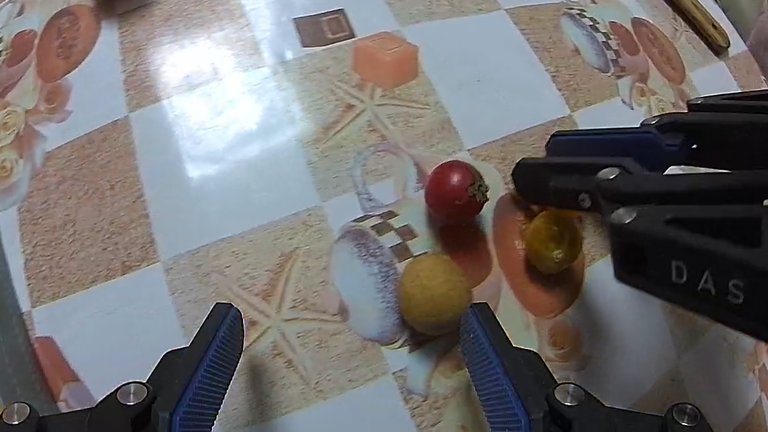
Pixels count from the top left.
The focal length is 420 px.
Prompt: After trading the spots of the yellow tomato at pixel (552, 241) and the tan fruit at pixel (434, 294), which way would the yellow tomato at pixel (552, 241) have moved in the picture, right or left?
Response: Left.

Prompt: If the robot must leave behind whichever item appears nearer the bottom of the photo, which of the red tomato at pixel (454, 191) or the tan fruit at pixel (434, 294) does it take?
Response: The red tomato.

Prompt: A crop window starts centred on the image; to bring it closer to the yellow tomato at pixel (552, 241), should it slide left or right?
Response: Right.

